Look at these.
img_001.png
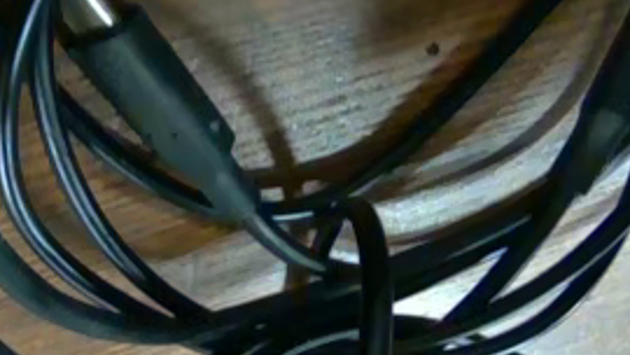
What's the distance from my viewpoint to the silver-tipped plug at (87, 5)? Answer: 8.8 centimeters
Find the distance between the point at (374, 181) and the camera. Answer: 12.8 centimeters
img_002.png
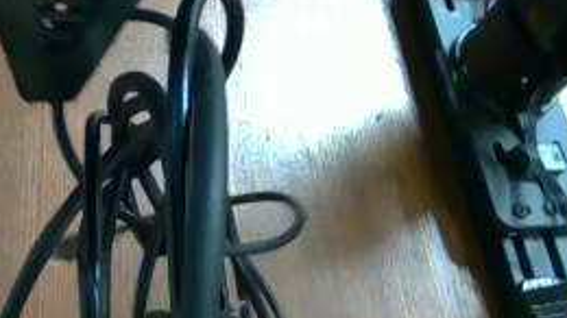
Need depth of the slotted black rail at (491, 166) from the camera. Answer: 42.8 centimeters
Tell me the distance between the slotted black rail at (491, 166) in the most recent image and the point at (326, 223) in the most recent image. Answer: 10.3 centimeters
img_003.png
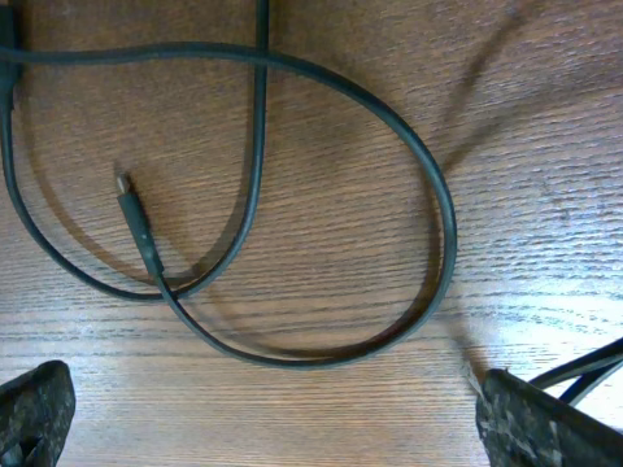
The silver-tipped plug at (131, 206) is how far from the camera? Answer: 16.4 centimeters
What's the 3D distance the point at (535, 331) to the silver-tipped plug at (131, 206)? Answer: 16.1 centimeters
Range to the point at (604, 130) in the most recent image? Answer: 13.2 centimeters
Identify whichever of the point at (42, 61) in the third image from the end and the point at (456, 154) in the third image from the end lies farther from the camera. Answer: the point at (456, 154) in the third image from the end
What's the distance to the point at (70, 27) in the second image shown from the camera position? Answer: 16.3 centimeters
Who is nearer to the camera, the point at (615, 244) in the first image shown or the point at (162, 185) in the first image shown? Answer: the point at (162, 185) in the first image shown
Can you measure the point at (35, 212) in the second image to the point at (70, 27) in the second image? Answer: 22.6 centimeters
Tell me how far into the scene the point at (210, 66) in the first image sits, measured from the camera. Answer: 10.5 centimeters
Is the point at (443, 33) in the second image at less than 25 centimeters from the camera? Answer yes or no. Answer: no
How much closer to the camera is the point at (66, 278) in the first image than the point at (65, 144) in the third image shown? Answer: 5.7 centimeters
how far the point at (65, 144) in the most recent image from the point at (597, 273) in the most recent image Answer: 20.3 centimeters
